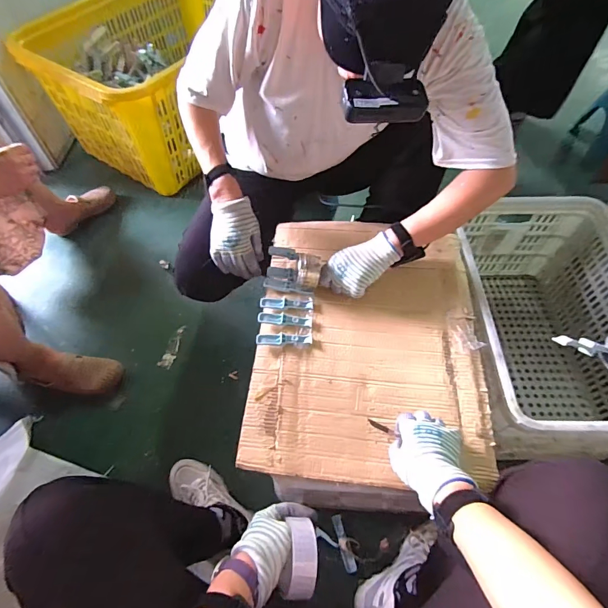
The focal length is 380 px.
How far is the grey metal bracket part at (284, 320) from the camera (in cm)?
69.5
